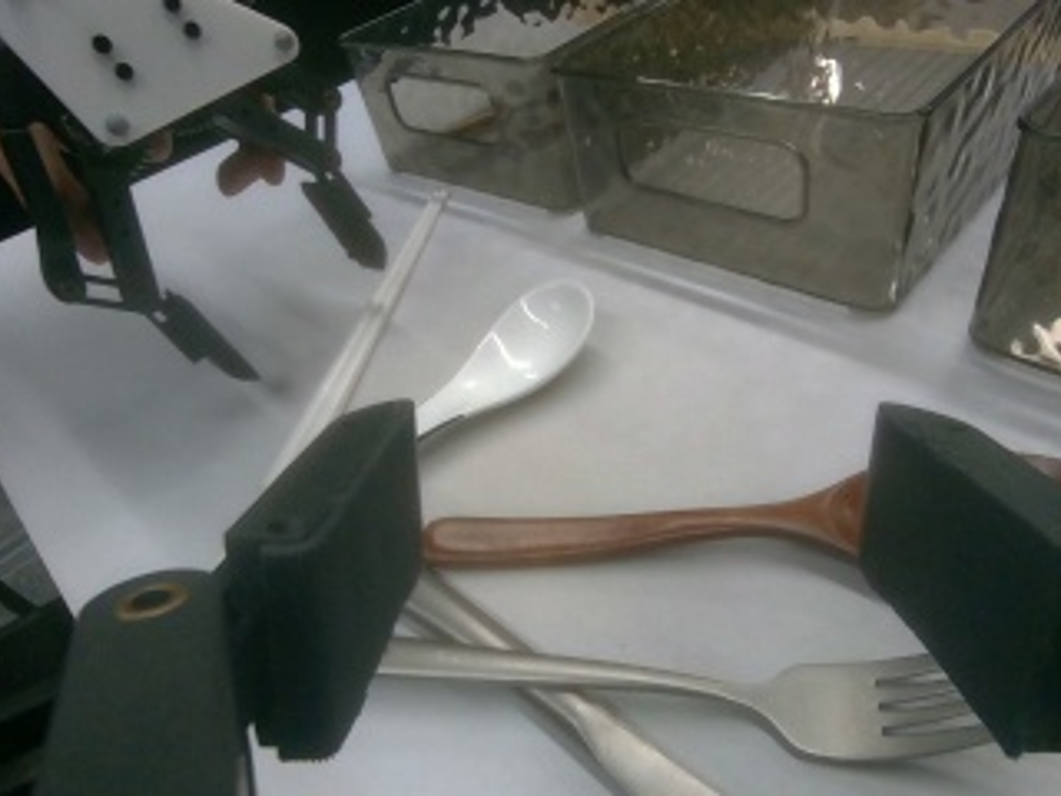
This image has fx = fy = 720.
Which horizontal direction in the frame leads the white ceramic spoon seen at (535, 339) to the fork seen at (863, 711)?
right
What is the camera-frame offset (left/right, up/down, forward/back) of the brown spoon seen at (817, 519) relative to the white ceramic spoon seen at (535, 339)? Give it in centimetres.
right 8.0 centimetres, down 5.5 centimetres, back 7.8 centimetres
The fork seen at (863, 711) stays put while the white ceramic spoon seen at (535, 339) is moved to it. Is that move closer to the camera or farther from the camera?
closer
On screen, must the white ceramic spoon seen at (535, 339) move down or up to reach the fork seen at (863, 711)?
down
